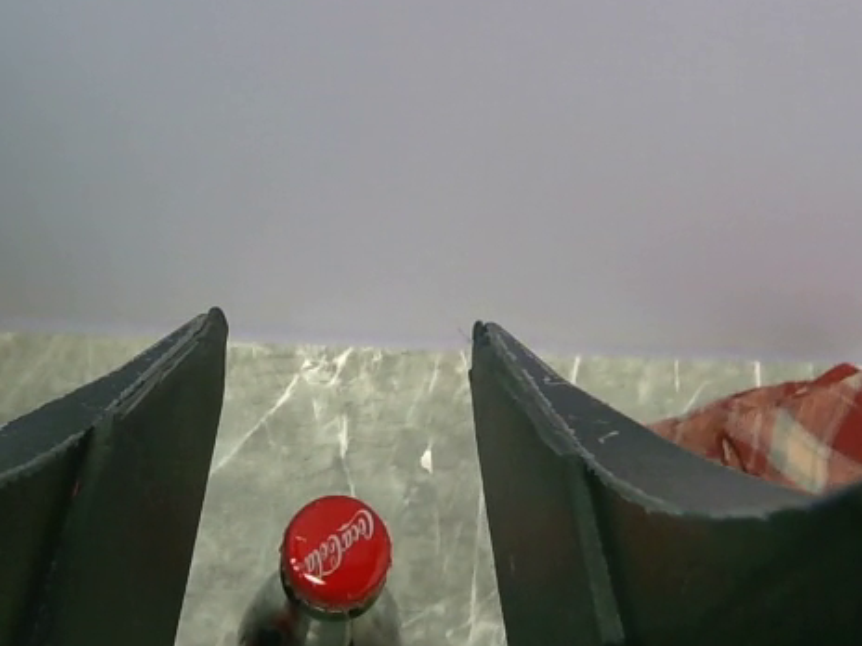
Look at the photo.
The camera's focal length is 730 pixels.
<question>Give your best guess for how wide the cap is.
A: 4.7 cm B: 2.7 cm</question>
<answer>B: 2.7 cm</answer>
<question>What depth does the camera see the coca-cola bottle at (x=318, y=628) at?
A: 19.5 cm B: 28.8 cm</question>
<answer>A: 19.5 cm</answer>
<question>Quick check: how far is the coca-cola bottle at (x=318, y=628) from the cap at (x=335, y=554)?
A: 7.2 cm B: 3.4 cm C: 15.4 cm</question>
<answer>B: 3.4 cm</answer>
